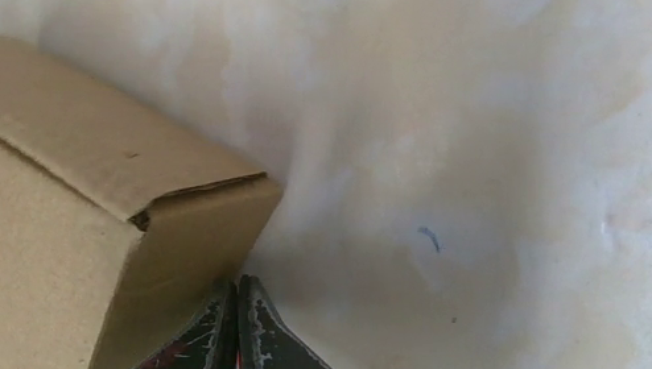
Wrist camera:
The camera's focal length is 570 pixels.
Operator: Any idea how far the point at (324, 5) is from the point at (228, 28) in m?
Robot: 0.026 meters
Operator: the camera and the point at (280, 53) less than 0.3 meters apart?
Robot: yes
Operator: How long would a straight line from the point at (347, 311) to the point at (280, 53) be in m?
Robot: 0.065 meters
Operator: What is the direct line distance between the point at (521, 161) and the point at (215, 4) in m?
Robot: 0.082 meters
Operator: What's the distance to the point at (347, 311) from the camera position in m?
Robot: 0.140 meters
